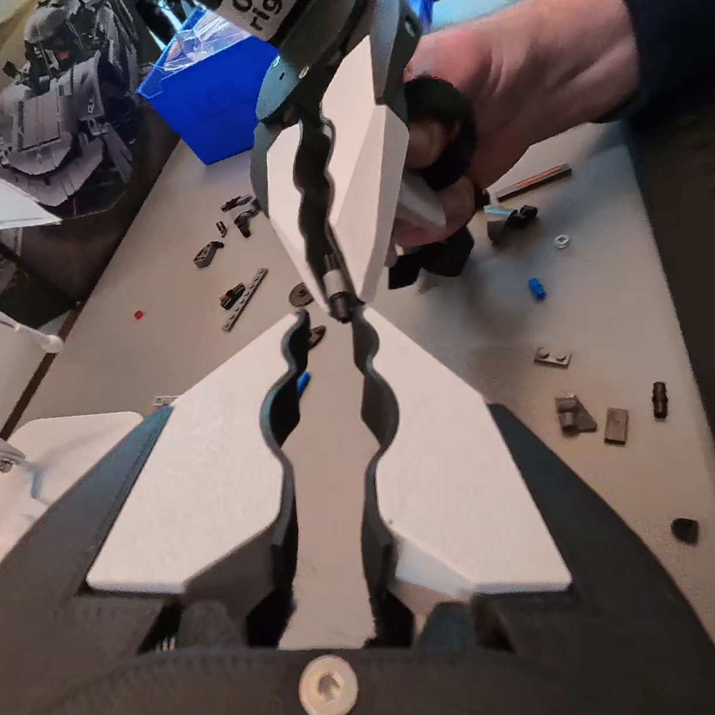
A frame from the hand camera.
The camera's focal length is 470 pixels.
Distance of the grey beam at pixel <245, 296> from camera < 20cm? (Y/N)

N

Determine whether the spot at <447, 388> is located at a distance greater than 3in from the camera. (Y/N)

Y

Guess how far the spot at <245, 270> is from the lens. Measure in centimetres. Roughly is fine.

41cm

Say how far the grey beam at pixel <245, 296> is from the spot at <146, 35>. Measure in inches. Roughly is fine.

19in

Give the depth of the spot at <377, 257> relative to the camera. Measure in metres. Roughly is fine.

0.15m

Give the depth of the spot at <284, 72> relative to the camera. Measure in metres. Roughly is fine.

0.21m

